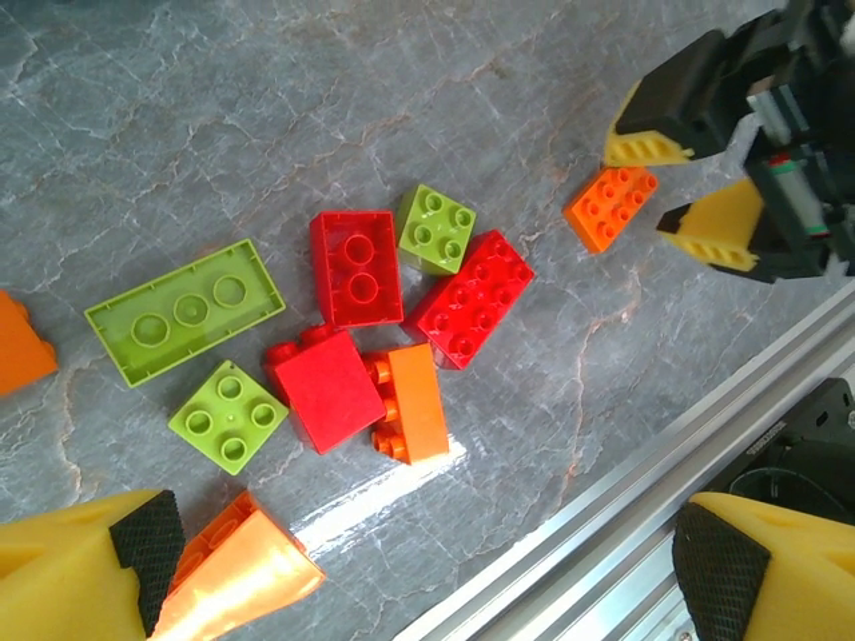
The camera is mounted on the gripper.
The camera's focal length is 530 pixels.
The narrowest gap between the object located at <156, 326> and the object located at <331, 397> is 1.2 cm.
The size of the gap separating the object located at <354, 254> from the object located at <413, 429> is 1.1 cm.
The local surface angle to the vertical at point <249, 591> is 89 deg.
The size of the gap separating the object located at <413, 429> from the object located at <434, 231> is 3.6 cm.
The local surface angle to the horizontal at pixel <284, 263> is 0 deg.
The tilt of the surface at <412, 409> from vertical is 90 deg.
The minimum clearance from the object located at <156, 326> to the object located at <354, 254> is 1.3 cm.
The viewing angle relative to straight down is 27 deg.
